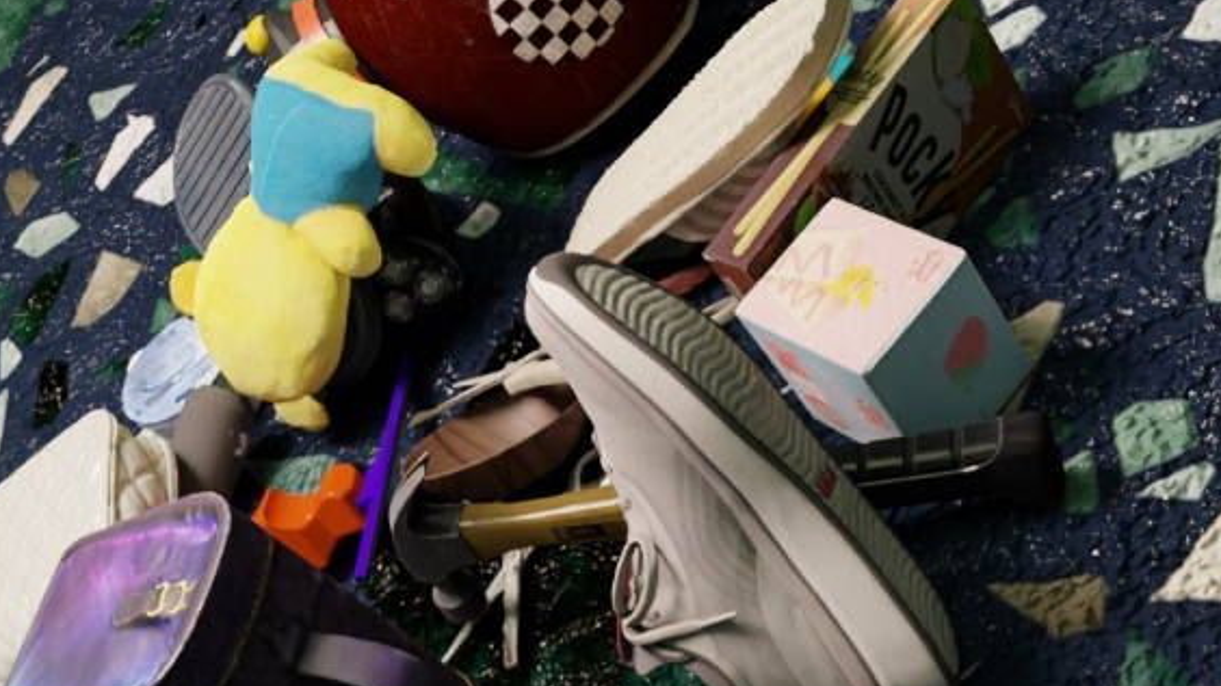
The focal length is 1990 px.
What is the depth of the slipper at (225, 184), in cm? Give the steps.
Opposite edges: (185, 105), (356, 389)
Actual size across the line of sight ≈ 21.9 cm
Size in pixels = √((356 - 185)² + (389 - 105)²) = 332 px
Distance = focal length × actual size / size in pixels = 1990 × 21.9 / 332 = 131.3 cm
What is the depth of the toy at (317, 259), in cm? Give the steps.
Opposite edges: (352, 51), (220, 378)
Actual size across the line of sight ≈ 21.2 cm
Size in pixels = √((352 - 220)² + (378 - 51)²) = 353 px
Distance = focal length × actual size / size in pixels = 1990 × 21.2 / 353 = 119.5 cm
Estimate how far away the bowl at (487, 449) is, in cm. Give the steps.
Opposite edges: (423, 484), (588, 423)
Actual size across the line of sight ≈ 9.7 cm
Size in pixels = √((588 - 423)² + (484 - 423)²) = 176 px
Distance = focal length × actual size / size in pixels = 1990 × 9.7 / 176 = 109.7 cm
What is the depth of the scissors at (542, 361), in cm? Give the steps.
Opposite edges: (408, 419), (736, 299)
Actual size across the line of sight ≈ 19.4 cm
Size in pixels = √((736 - 408)² + (419 - 299)²) = 349 px
Distance = focal length × actual size / size in pixels = 1990 × 19.4 / 349 = 110.6 cm
